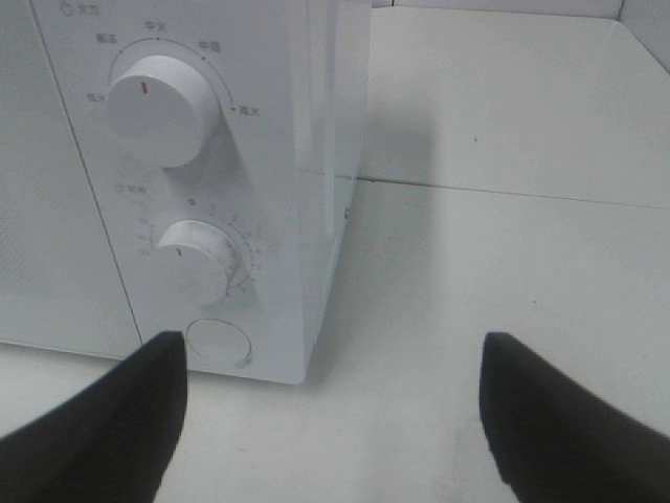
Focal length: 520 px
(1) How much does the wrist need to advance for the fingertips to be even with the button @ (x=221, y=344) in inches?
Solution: Roughly 5.6 in ahead of the tips.
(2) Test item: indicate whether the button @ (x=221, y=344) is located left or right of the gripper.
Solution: From what I can see, left.
